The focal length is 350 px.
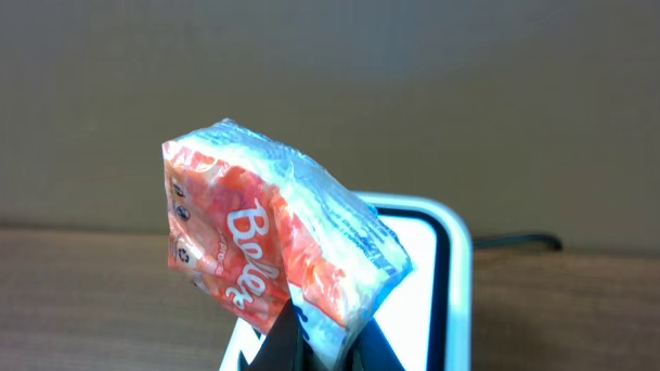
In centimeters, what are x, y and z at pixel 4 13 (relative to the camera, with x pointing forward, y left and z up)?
(21.5, 20.0, 10.6)

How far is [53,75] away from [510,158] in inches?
11.92

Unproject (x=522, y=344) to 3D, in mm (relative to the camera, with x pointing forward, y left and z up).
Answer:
(193, -107, -88)

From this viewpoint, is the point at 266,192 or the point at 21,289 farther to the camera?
the point at 21,289

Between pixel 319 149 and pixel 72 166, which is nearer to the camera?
pixel 319 149

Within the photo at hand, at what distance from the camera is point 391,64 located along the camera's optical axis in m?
0.191

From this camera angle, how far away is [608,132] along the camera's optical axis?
0.629ft

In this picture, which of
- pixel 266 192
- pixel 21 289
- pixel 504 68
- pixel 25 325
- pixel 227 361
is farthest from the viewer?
pixel 21 289

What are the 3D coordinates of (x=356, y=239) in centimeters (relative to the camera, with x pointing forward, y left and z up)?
(7.7, -0.6, -1.2)

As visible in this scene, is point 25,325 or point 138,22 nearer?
point 138,22

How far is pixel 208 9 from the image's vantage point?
0.628ft

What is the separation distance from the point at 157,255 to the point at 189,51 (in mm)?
170

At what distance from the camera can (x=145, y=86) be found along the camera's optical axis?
227 mm

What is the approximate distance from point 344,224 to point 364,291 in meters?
0.016

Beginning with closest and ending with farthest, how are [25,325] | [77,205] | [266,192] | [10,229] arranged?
1. [266,192]
2. [25,325]
3. [77,205]
4. [10,229]

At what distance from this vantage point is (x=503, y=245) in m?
0.252

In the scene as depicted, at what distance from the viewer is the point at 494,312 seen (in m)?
0.211

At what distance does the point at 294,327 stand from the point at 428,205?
0.109 meters

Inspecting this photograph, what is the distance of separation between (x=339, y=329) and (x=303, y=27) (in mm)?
166

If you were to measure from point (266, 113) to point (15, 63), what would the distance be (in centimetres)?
17.7

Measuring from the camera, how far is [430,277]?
0.142 m

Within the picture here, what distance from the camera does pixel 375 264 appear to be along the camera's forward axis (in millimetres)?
74

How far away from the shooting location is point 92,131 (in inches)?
10.19
